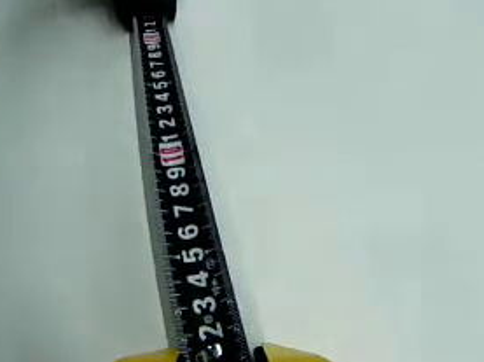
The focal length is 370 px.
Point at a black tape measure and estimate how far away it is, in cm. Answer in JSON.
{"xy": [194, 287], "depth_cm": 13.2}
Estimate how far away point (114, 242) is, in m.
0.155
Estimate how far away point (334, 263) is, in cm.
14.5
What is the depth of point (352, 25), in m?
0.246
